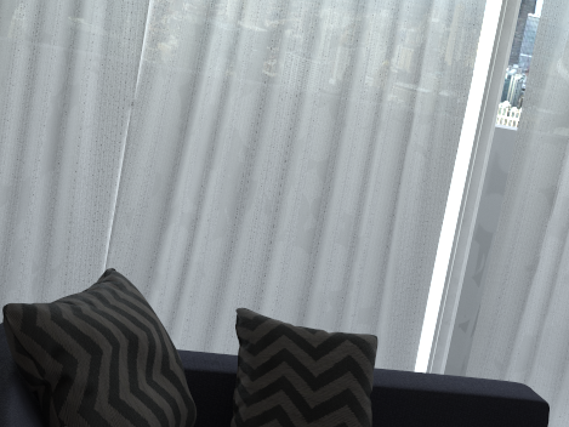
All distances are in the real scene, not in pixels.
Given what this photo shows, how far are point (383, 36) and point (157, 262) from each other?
1041 millimetres

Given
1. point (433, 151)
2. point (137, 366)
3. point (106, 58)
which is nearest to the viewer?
point (137, 366)

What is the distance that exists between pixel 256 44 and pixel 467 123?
32.7 inches

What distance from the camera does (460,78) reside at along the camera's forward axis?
3.60 meters

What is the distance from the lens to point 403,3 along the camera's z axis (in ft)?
11.5

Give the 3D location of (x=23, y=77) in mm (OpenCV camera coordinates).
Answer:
(-785, -413, 3280)

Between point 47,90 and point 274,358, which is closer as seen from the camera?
point 274,358

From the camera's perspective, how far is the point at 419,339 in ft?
12.3

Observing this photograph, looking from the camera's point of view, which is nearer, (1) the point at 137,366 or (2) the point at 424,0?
(1) the point at 137,366

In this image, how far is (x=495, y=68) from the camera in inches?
146

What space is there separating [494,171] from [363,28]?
0.80 metres

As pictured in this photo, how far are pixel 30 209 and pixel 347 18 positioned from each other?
117 cm

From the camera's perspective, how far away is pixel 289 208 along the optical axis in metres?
3.58

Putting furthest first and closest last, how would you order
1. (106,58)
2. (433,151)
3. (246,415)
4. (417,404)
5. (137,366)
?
(433,151), (106,58), (417,404), (246,415), (137,366)

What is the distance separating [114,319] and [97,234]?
3.02 ft

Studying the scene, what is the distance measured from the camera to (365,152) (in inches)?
140

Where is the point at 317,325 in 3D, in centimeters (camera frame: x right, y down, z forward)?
(11, 38, 369)

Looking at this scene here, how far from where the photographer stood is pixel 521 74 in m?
3.83

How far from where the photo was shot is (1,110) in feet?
10.9

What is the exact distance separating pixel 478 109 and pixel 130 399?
1.81 metres

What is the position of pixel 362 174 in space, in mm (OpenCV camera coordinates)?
(261, -133, 3578)

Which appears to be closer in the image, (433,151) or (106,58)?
(106,58)

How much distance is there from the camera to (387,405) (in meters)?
3.05
